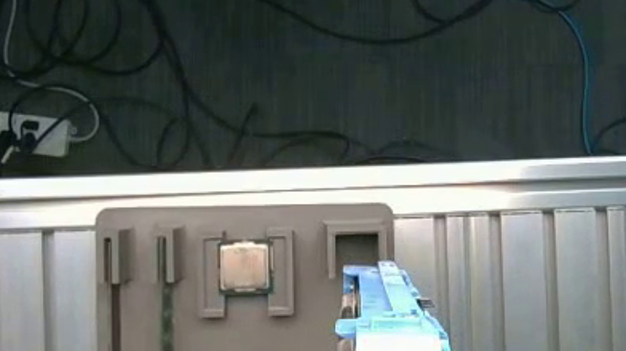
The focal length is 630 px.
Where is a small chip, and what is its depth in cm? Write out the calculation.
Position in the image: (246, 273)
Edges: (245, 241), (245, 292)
Size in pixels = 292 − 241 = 51 px
Actual size ≈ 3.4 cm
Depth = focal length × actual size ÷ size in pixels = 630 × 3.4 ÷ 51 = 42.0 cm
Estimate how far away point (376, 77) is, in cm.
123.6
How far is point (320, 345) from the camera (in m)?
0.435
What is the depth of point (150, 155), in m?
1.226
